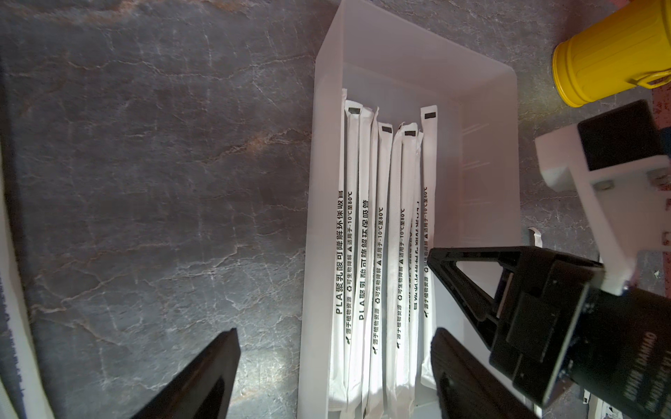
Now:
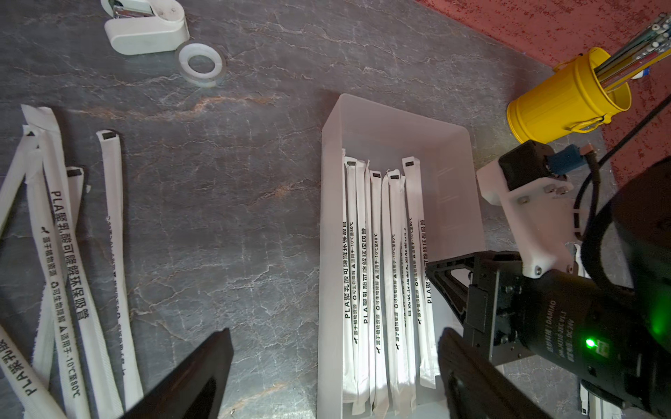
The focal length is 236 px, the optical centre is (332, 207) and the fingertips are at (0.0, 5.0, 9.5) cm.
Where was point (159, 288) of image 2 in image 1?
[75, 277]
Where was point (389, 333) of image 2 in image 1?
[389, 330]
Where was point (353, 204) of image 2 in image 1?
[354, 167]
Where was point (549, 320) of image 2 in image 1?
[642, 359]
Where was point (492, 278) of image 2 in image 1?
[574, 291]
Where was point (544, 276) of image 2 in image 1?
[627, 293]
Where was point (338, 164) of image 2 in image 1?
[337, 111]
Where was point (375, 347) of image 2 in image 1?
[371, 347]
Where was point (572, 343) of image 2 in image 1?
out of view
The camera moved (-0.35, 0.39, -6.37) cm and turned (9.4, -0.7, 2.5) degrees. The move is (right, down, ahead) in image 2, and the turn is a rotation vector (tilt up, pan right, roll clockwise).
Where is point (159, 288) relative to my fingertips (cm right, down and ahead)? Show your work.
Same point in image 1: (75, 277)
Lens distortion: small
Without the rotation = (75, 277) rotated by (-9.4, 0.7, -2.5) degrees = (68, 332)
Shift in x = 68 − 159 = -91 px
Pixels from centre = 68 − 332 = -264 px
Depth = (focal length × move right − pixels from centre × move ahead) / shift = (236 × (-0.35) − (-264) × (-6.37)) / (-91) = (-82.6 − 1681.68) / (-91) = -1764.28 / (-91) = 19.4 cm
Right of the camera ≈ -14.3 cm
Down from the camera ≈ 6.2 cm
Offset = (right, down, depth) − fingertips = (-14.3, 6.2, 19.4) − (0.0, 5.0, 9.5) = (-14.3, 1.2, 9.9) cm
Between the fingers? no
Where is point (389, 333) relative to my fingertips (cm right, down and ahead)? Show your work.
Same point in image 1: (389, 330)
Lens distortion: small
Without the rotation = (389, 330) rotated by (-9.4, 0.7, -2.5) degrees = (405, 382)
Shift in y = 382 − 333 = 49 px
Pixels from centre = 382 − 207 = 175 px
Depth = (focal length × move down − pixels from centre × move ahead) / shift = (236 × 0.39 − 175 × (-6.37)) / 49 = (92.04 − (-1114.75)) / 49 = 1206.79 / 49 = 24.6 cm
Right of the camera ≈ 5.9 cm
Down from the camera ≈ 12.4 cm
Offset = (right, down, depth) − fingertips = (5.9, 12.4, 24.6) − (0.0, 5.0, 9.5) = (5.9, 7.4, 15.1) cm
Between the fingers? no
